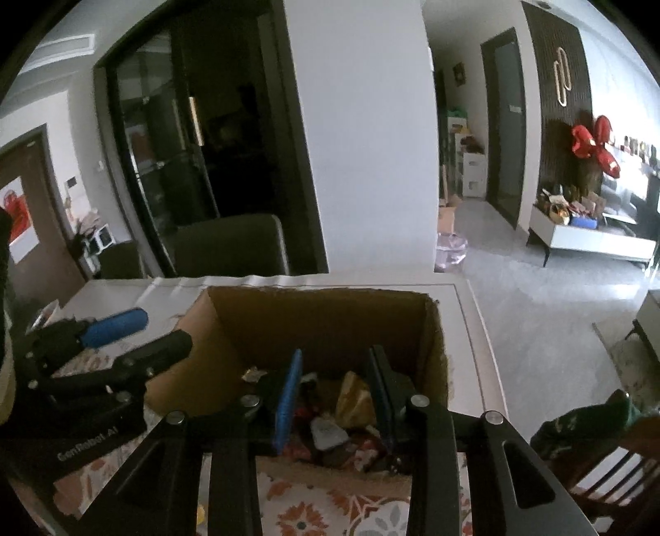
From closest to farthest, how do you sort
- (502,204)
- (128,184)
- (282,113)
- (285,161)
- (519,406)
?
1. (519,406)
2. (282,113)
3. (285,161)
4. (128,184)
5. (502,204)

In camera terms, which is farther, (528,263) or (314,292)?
(528,263)

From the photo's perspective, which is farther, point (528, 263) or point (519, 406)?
point (528, 263)

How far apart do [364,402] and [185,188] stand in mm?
1707

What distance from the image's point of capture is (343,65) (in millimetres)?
792

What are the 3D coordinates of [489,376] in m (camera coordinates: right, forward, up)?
(0.207, 0.278, -0.123)

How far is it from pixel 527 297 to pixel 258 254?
165.6cm

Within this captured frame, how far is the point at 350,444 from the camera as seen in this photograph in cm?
22.4

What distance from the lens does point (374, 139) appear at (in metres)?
0.995

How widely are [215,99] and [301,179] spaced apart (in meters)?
0.765

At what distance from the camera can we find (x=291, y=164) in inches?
49.18

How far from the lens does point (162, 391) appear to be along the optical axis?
0.581 feet

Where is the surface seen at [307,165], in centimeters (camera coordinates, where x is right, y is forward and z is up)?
(-12.6, 111.1, 56.1)

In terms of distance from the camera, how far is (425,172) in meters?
1.048

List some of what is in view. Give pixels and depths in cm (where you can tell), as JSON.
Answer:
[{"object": "dark chair", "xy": [231, 243], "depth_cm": 59.4}, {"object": "floral cloth", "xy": [330, 511]}]

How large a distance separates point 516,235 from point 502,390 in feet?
7.834

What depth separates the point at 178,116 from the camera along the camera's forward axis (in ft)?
3.536

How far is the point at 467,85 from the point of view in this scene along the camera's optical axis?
92.58 inches
